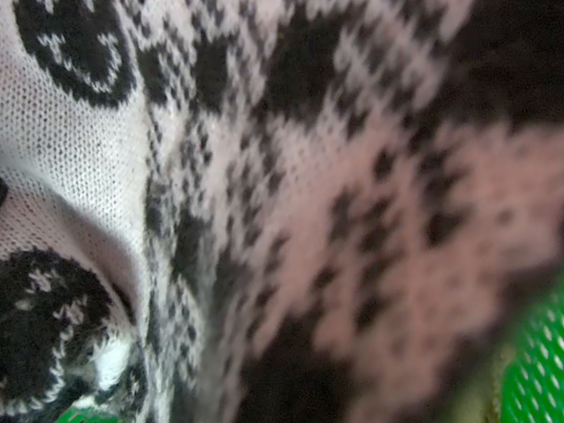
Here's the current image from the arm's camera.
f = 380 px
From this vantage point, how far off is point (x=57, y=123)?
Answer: It's roughly 15.6 cm from the lens.
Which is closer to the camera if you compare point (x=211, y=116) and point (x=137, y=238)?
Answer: Point (x=211, y=116) is the nearer one.
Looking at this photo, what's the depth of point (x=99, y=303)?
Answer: Maybe 16.7 cm.
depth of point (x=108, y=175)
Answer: Maybe 16.1 cm.
